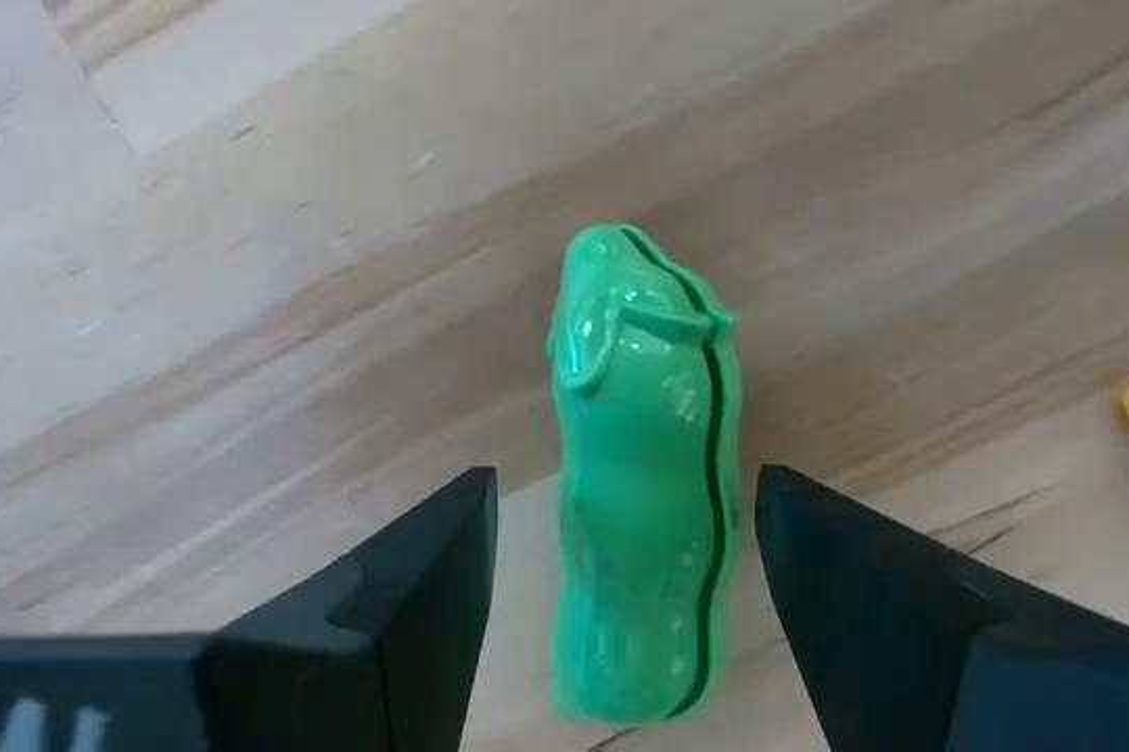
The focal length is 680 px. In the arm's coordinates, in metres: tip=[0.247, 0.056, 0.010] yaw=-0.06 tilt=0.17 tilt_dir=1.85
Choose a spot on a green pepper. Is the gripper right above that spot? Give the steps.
Green pepper: pixel (636, 481)
Spot straight below the gripper: (633, 494)
Error right in the picture: about 0.001 m
Error up in the picture: about 0.003 m
Picture right, in the arm's axes = (cos(yaw), sin(yaw)) = (cos(-0.06), sin(-0.06)) = (0.998, -0.060)
Picture up, in the arm's axes = (-sin(yaw), cos(yaw)) = (0.060, 0.998)
Move = error right * picture right + error up * picture up = 0.001 * (0.998, -0.060) + 0.003 * (0.060, 0.998) = (0.001, 0.003) m
Target = tip + move = (0.247, 0.056) + (0.001, 0.003) = (0.248, 0.059) m
Length of the move = sqrt(0.001^2 + 0.003^2) = 0.003 m
Lined up (within 0.02 m)? 0.003 < 0.02, so yes
